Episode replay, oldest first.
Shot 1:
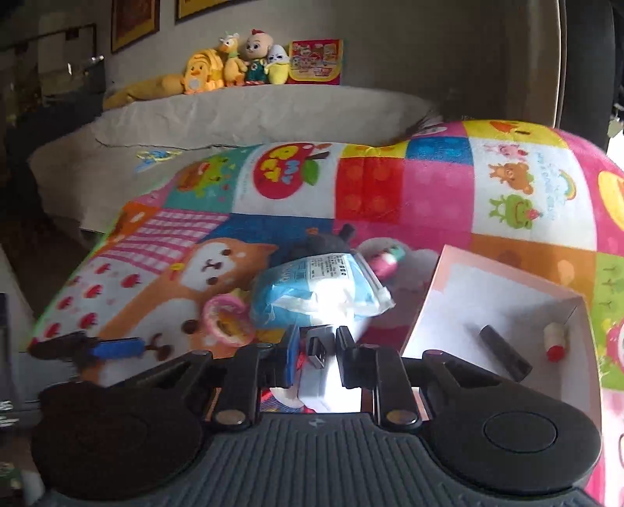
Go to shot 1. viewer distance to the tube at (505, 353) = 9.6 inches
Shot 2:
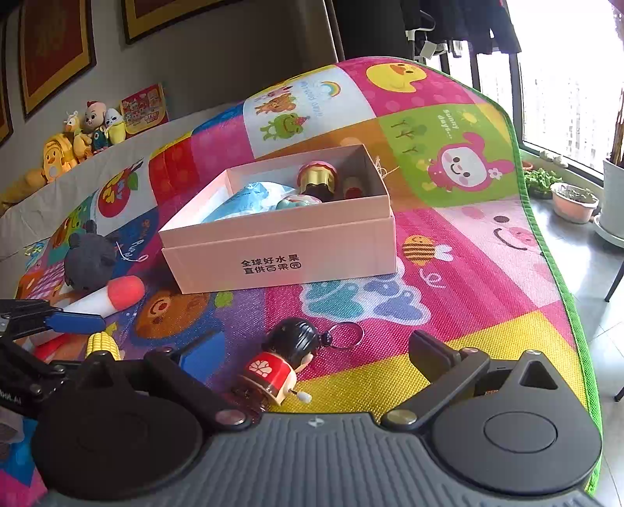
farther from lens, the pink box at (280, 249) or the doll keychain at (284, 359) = The pink box
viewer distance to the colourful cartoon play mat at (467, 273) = 8.4 inches
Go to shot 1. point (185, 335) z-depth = 11.1 inches
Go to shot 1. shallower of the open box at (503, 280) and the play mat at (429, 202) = The open box
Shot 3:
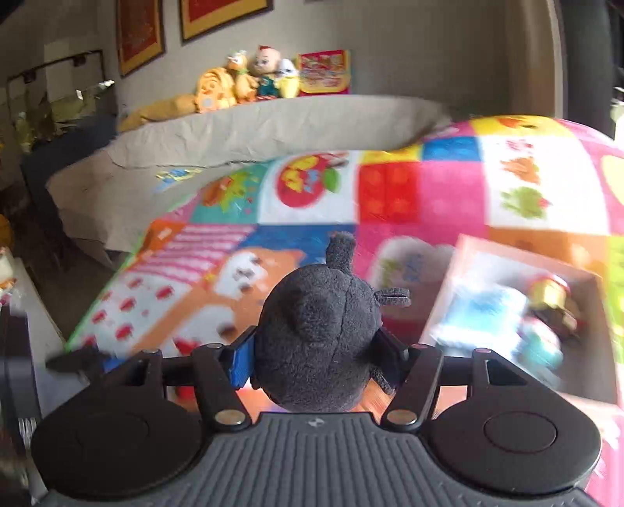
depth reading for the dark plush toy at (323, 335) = 4.3 inches
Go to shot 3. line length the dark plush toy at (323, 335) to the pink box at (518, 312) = 9.3 inches
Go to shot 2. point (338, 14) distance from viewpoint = 27.4 inches
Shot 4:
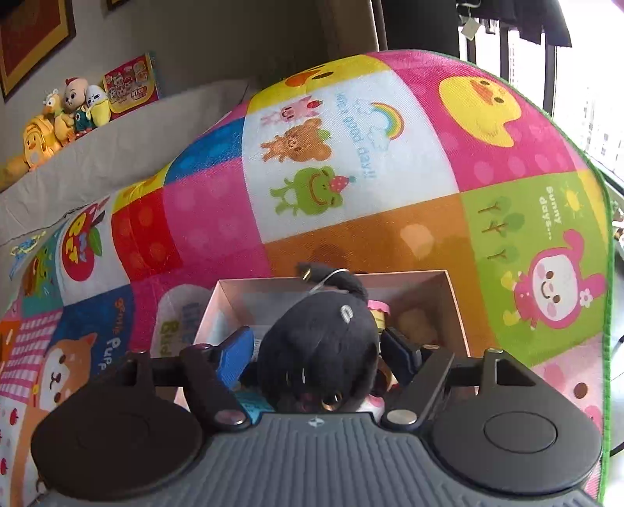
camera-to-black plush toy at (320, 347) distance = 4.7 inches
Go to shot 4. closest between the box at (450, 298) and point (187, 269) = The box at (450, 298)
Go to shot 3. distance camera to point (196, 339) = 12.1 inches
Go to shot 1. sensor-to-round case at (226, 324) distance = 10.3 inches
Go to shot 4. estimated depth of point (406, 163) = 10.1 inches
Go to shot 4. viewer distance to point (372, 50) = 17.2 inches
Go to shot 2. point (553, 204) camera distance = 50.7 inches
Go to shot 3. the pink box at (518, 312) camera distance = 9.3 inches
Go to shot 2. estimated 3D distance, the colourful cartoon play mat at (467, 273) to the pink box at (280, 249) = 6.0 inches
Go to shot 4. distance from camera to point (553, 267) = 9.1 inches
